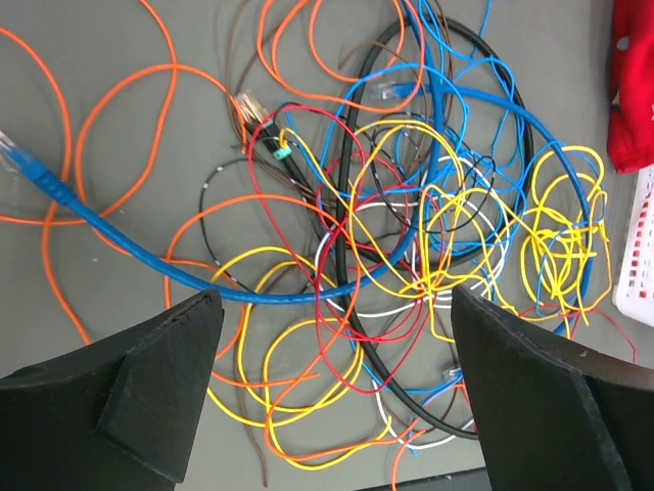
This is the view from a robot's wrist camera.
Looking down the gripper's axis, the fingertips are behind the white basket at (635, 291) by 14.1 cm.
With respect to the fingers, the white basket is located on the right.
